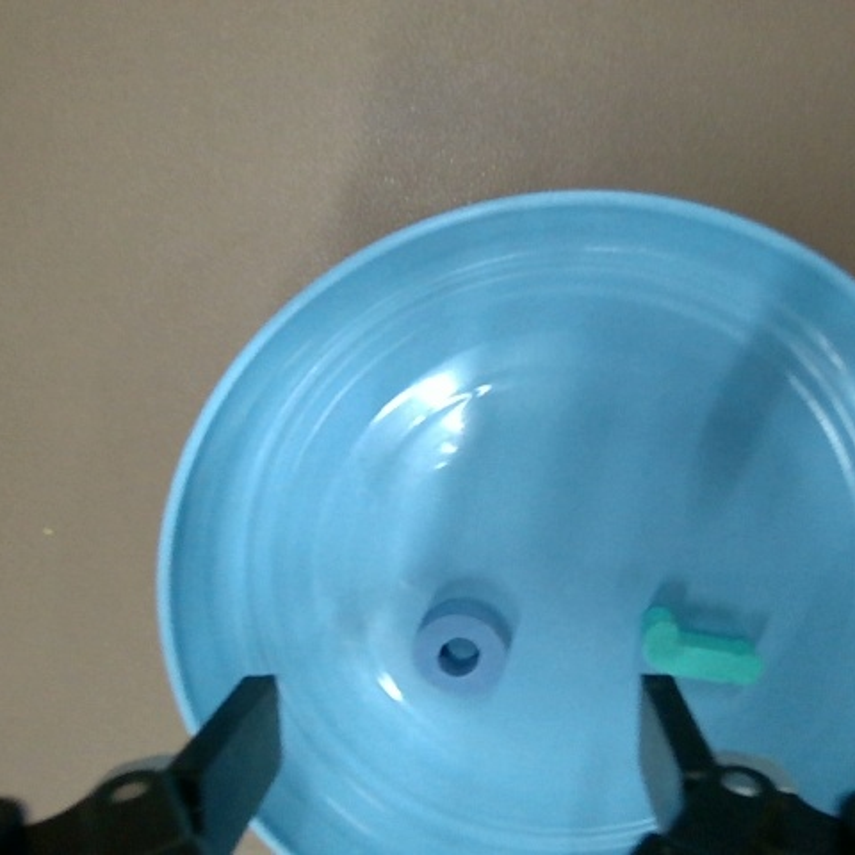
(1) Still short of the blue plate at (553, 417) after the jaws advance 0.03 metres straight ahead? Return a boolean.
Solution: False
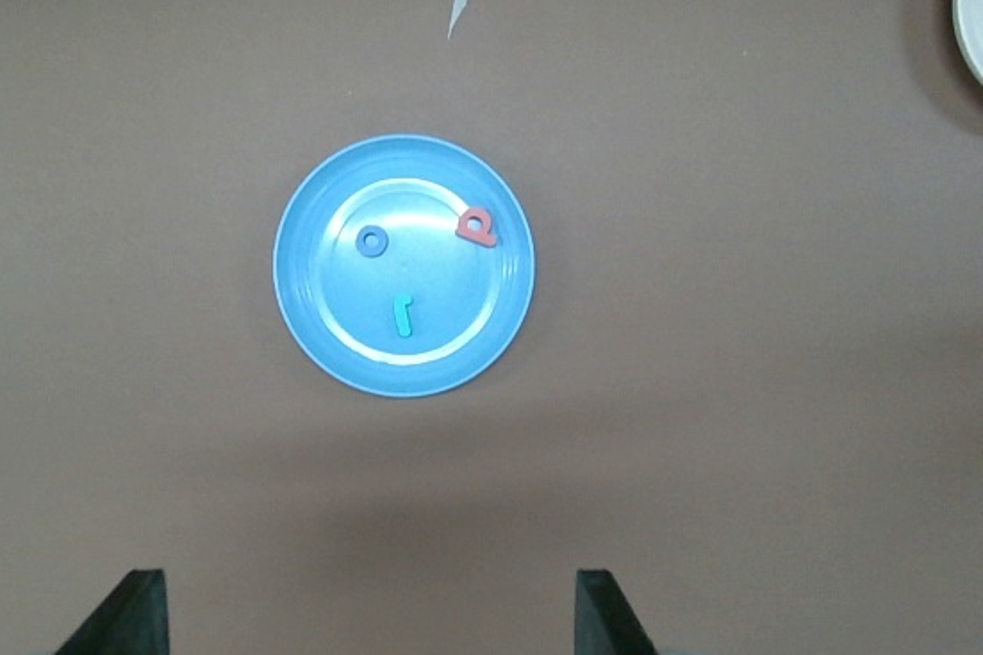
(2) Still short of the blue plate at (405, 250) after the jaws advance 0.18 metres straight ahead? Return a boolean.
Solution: True
